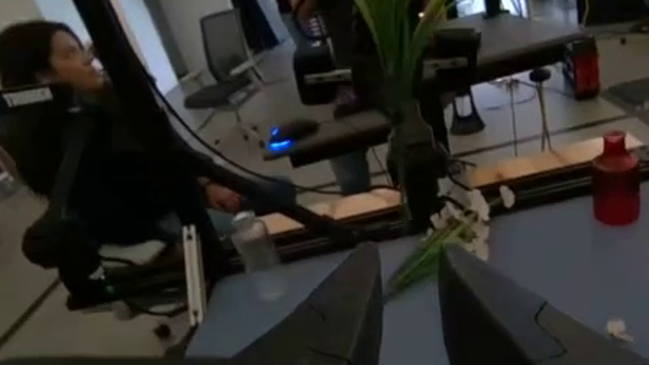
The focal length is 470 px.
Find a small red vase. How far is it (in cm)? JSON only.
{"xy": [612, 180], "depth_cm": 62.5}
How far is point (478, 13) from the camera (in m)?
1.510
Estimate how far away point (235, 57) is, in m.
3.864
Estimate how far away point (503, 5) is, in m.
1.422
